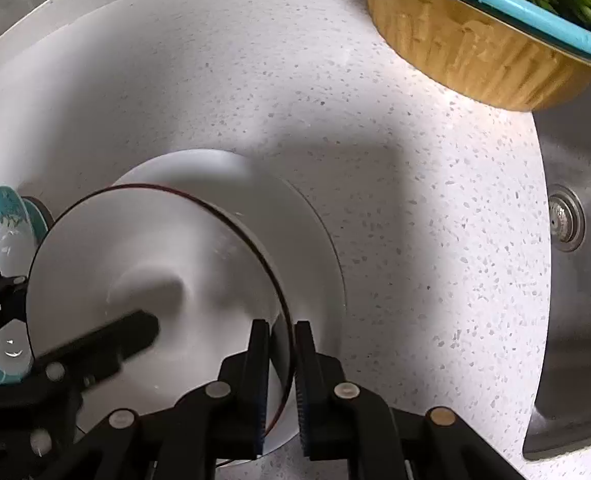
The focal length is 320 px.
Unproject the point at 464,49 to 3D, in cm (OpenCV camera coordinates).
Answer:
(11.0, -12.3, 15.3)

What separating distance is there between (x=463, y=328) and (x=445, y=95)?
169mm

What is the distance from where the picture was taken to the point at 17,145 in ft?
0.883

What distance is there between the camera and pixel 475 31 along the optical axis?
130mm

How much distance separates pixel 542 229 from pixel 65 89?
19.37 inches

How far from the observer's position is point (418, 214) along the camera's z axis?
0.191 meters

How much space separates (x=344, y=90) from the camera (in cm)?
21.4

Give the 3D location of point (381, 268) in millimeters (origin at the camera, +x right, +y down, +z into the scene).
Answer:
(53, 17, 189)

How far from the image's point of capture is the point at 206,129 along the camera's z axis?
222 mm

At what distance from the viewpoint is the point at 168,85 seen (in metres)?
0.239

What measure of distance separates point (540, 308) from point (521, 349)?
32 mm

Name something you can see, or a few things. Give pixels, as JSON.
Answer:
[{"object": "white plate", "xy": [307, 223]}]

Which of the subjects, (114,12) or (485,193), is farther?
(114,12)

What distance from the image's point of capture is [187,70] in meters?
0.239

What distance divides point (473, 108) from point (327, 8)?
6.22 inches

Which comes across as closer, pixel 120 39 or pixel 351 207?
pixel 351 207

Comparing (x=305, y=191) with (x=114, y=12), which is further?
(x=114, y=12)

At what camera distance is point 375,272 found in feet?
0.619
